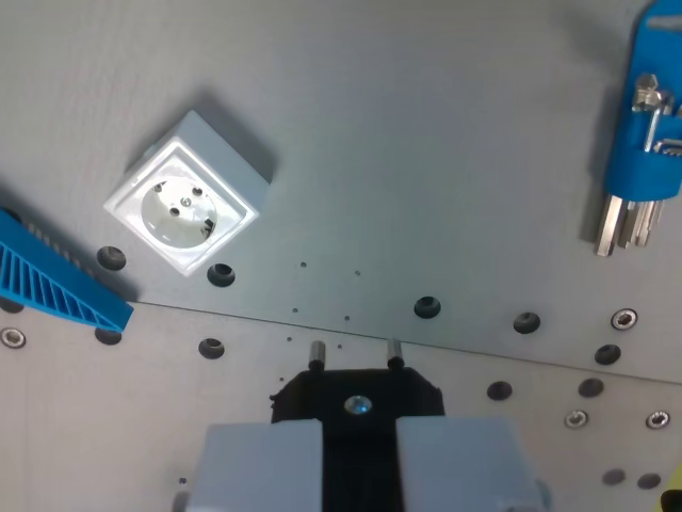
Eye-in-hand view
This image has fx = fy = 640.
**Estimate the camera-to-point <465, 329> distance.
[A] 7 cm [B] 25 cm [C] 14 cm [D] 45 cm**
[D] 45 cm

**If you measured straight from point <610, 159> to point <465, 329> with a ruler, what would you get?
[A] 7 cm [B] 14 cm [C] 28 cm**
[B] 14 cm

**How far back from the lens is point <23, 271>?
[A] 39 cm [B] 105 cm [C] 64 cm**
[A] 39 cm

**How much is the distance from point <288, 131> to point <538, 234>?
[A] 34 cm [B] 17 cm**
[B] 17 cm

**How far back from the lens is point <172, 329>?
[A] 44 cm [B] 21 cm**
[A] 44 cm

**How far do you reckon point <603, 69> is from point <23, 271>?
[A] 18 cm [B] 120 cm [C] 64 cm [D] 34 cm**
[D] 34 cm

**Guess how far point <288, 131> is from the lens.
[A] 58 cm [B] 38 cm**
[B] 38 cm

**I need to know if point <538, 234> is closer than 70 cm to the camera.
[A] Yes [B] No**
[A] Yes

